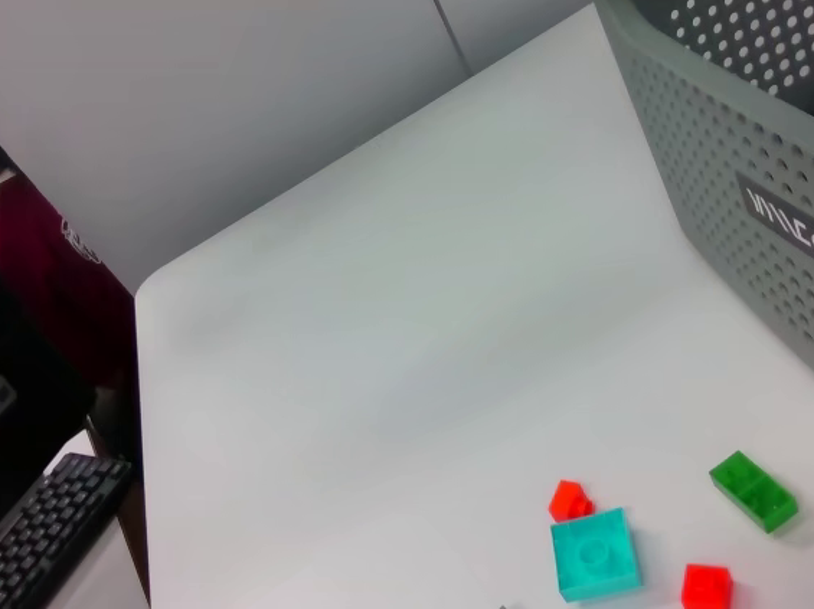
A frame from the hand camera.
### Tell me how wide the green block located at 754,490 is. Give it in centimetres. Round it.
Best guess: 2 cm.

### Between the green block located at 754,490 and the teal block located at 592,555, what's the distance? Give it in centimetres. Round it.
The distance is about 7 cm.

